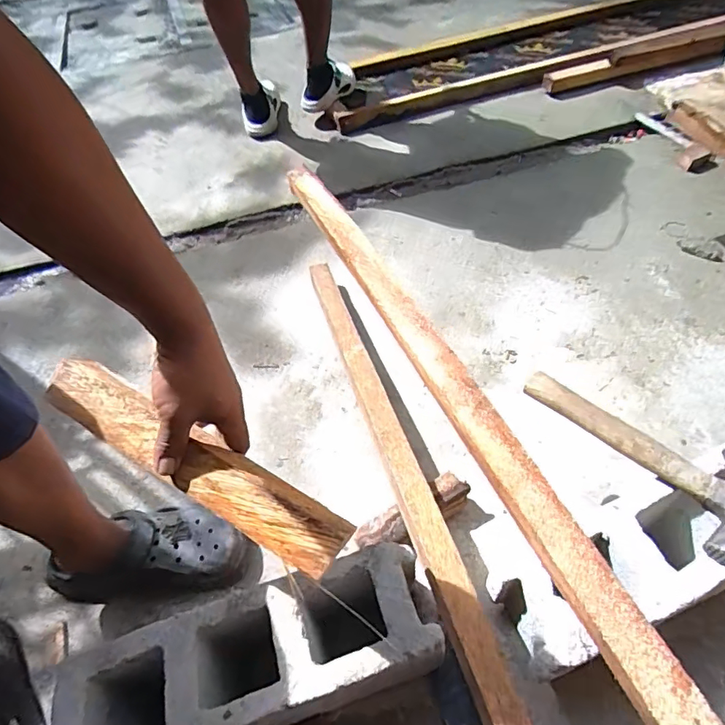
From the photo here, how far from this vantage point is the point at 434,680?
0.598m

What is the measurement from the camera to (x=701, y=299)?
947 mm

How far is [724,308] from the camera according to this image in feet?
3.039

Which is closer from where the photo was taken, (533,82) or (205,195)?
(205,195)

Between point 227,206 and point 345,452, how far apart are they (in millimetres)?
848

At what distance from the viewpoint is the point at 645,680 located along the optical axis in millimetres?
400

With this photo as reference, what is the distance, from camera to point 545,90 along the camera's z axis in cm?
152.8

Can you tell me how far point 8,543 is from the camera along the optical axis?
80.4 centimetres

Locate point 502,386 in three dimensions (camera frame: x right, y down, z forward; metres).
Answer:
(0.258, 0.046, 0.883)

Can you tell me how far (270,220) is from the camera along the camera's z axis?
1315 mm

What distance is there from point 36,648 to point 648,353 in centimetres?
108.2

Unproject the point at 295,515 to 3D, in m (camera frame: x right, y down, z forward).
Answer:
(-0.055, 0.127, 0.405)

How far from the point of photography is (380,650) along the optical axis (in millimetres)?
474

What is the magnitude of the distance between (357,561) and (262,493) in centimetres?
17.7

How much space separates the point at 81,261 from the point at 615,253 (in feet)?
3.414

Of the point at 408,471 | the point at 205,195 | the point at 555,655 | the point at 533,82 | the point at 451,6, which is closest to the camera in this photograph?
the point at 555,655

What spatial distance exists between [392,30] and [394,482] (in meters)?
2.122

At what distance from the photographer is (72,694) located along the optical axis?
1.596 ft

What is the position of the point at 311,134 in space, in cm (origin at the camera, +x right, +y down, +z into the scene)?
(-16.3, -73.1, 160.0)

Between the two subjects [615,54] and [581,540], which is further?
[615,54]

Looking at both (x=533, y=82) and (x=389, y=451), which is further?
(x=533, y=82)

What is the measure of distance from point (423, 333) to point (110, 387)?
387 millimetres

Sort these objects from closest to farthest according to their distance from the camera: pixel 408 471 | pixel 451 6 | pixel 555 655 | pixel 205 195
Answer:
1. pixel 555 655
2. pixel 408 471
3. pixel 205 195
4. pixel 451 6
